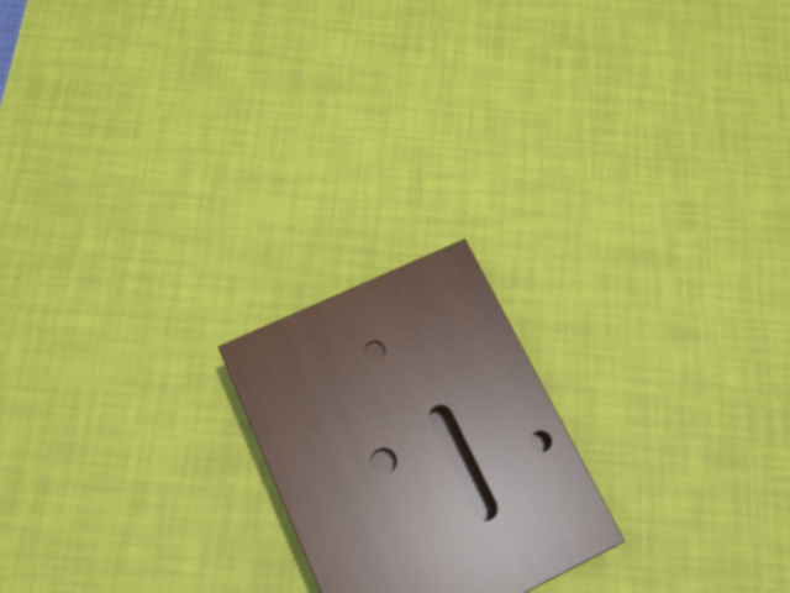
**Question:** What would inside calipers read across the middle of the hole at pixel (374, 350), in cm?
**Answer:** 0.7

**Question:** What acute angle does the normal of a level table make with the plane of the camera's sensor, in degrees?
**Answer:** 72

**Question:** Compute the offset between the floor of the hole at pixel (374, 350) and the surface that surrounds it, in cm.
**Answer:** 0.3

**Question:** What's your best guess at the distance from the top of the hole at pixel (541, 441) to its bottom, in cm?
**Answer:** 0.9

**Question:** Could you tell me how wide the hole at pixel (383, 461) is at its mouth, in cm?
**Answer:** 0.8

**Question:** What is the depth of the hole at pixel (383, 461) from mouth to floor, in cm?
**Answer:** 0.8

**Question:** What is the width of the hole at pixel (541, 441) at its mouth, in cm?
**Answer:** 0.7

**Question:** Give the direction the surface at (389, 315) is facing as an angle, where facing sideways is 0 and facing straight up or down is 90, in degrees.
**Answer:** 90

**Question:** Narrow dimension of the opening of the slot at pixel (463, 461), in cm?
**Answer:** 0.8

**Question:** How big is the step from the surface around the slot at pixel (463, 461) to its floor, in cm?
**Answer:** 1.4

